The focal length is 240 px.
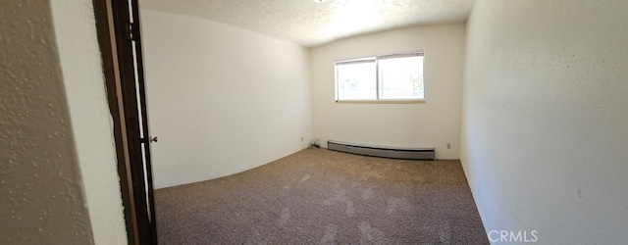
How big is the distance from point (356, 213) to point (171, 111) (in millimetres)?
2373

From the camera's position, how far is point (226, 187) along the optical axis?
9.43 feet

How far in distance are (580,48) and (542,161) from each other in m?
0.47

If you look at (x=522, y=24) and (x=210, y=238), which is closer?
(x=522, y=24)

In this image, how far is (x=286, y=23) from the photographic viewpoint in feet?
10.3

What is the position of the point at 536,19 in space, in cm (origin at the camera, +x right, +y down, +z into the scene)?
(100, -47, 108)

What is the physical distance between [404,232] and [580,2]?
1657mm

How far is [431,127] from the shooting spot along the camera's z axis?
3.69 meters

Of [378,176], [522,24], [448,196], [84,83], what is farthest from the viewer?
[378,176]

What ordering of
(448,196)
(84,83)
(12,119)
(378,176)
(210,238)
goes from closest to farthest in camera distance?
(12,119) → (84,83) → (210,238) → (448,196) → (378,176)

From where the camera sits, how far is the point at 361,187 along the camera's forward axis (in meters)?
2.74

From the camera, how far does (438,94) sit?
11.8 ft

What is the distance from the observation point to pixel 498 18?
5.31 ft

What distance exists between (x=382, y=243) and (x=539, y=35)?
152 cm

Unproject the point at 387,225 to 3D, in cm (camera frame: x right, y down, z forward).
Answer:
(60, 85, 196)

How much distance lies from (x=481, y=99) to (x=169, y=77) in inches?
128

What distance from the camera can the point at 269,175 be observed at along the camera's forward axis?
3258 mm

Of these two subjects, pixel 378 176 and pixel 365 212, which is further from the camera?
pixel 378 176

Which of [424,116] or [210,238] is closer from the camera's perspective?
[210,238]

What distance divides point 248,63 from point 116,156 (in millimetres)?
3208

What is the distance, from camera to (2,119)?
0.28 m

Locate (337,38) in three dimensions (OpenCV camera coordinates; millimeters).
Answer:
(396, -1439, 4098)

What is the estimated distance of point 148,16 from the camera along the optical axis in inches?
102
